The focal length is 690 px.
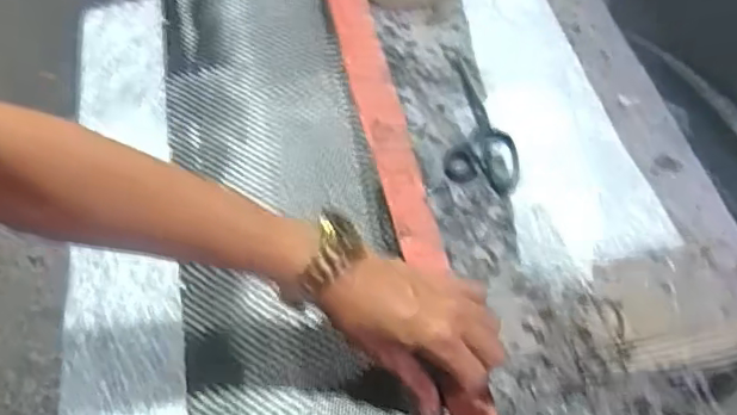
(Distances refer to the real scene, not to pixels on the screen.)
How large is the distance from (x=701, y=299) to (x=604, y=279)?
0.302ft

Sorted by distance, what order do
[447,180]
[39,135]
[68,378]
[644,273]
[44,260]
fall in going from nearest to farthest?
[39,135] → [68,378] → [644,273] → [447,180] → [44,260]

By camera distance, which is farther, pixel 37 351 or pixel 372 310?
pixel 37 351

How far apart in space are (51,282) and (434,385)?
133.5 cm

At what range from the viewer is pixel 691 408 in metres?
0.611

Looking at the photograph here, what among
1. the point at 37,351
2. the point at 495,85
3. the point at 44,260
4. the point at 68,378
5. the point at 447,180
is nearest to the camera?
the point at 68,378

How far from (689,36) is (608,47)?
763mm

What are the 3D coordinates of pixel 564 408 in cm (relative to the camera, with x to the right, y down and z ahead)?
(17.1, 17.5, 60.5)

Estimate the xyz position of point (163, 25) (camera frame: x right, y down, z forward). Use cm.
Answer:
(-21.8, -19.4, 74.0)

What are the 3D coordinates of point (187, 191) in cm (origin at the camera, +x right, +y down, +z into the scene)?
(-10.8, -1.0, 41.7)

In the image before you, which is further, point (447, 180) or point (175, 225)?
point (447, 180)

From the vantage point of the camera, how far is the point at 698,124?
1.520m

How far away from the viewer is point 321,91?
681 mm

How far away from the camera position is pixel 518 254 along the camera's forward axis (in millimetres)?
709

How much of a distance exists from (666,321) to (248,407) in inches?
15.68

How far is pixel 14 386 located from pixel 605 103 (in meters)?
1.237

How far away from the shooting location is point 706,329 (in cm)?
64.8

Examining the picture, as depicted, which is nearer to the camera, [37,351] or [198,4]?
[198,4]

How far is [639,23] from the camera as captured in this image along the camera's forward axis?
1.636 metres

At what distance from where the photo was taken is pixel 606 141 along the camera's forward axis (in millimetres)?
772

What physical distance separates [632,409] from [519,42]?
0.481 m

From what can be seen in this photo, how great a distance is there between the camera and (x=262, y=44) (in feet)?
2.416

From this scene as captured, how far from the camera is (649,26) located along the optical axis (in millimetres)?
1624
